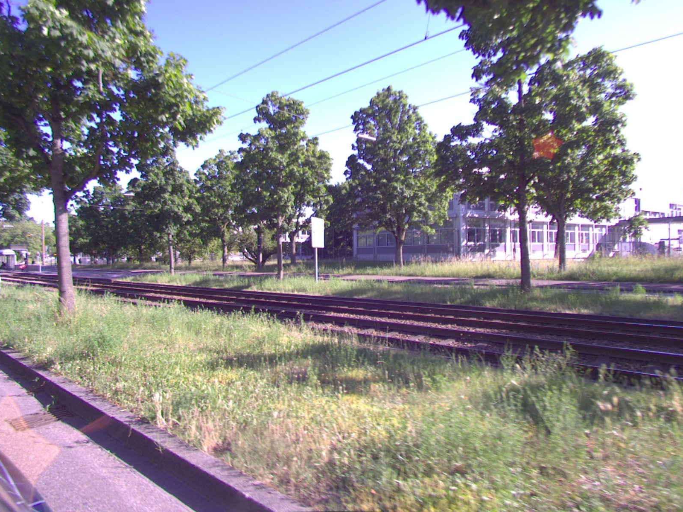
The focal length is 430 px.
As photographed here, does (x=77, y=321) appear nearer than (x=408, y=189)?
Yes

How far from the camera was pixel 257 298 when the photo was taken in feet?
58.9

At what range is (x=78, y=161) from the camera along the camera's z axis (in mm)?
9097

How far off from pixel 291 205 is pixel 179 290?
7704 mm

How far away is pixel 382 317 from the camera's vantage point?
11.8 meters

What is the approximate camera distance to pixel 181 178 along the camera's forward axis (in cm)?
2808

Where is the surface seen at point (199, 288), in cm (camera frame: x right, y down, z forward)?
(-760, 169, 2281)

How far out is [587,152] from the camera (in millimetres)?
11889

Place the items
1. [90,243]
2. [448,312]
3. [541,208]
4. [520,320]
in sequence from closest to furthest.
[520,320] < [448,312] < [541,208] < [90,243]

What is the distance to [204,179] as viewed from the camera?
44.6 meters

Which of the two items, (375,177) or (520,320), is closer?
(520,320)

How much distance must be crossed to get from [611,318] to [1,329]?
42.2ft

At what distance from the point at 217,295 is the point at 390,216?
17.1 m

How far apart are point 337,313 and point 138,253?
60.1 metres

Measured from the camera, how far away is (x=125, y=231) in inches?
2444

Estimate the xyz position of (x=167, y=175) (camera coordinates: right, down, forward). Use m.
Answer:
(-11.80, -5.37, 28.93)

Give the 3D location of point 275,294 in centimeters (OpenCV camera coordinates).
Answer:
(-284, 162, 1854)

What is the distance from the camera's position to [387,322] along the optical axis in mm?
9742

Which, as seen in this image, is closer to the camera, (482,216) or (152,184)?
(152,184)

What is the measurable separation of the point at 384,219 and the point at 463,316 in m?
21.8

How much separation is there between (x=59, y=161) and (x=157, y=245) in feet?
159

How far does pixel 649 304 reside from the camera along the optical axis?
1104 cm

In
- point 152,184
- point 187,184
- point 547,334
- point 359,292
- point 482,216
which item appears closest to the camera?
point 547,334
